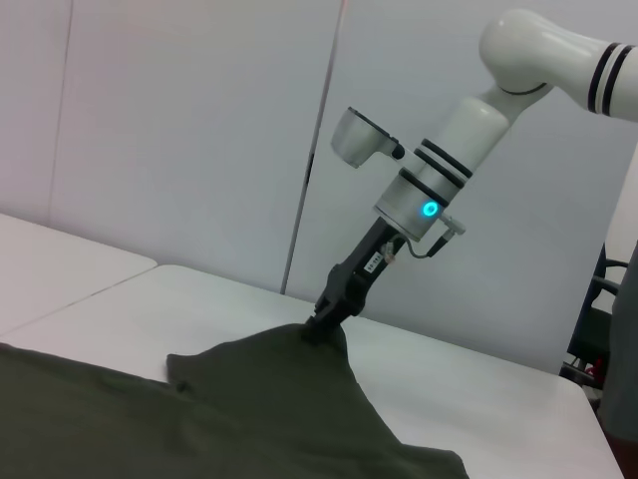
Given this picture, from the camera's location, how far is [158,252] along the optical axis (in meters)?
0.91

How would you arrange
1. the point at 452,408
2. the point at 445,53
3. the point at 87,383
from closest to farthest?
the point at 87,383 < the point at 452,408 < the point at 445,53

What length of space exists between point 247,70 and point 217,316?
0.34m

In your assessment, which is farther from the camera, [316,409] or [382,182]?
[382,182]

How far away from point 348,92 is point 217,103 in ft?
0.60

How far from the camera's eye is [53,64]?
891 mm

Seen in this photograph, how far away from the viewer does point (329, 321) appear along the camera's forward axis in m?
0.64

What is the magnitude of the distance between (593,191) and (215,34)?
0.53 m

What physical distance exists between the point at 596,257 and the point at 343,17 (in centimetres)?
44.7

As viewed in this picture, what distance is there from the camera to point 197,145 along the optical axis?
86.6 centimetres

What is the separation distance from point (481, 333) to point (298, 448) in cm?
43.1

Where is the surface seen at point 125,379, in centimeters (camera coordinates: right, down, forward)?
(-15.9, 11.6, 52.0)

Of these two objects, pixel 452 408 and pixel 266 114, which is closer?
pixel 452 408

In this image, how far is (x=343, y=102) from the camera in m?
0.81

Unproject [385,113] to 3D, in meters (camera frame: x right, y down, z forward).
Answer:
(0.096, -0.170, 0.798)

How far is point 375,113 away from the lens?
0.80 metres

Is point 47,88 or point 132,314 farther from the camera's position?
point 47,88

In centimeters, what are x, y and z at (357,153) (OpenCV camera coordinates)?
(4.1, -8.1, 55.0)

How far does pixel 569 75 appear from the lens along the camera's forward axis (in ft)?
1.61

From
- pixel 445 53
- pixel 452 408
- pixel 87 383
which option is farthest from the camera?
pixel 445 53

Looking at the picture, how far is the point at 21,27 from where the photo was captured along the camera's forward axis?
2.916 feet

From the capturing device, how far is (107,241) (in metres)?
0.93

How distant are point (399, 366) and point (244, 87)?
425 millimetres
